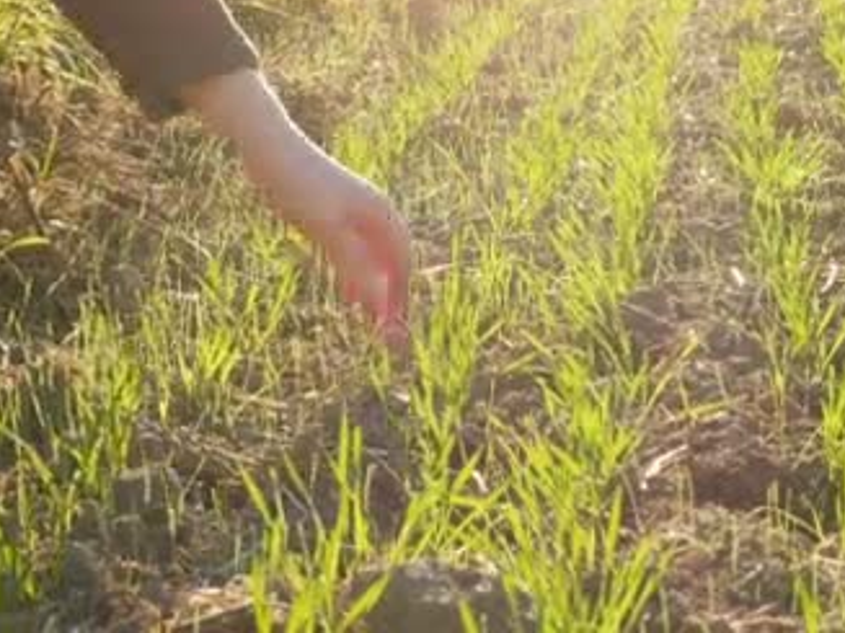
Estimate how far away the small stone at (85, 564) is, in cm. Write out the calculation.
Endpoints: (85, 542), (85, 590)
Physical size ≈ 4.2 cm
Size in pixels = 590 - 542 = 48 px
Focal length ≈ 1720 px
Depth = focal length · physical size / size in pixels = 1720 · 4.2 / 48 = 150.5 cm
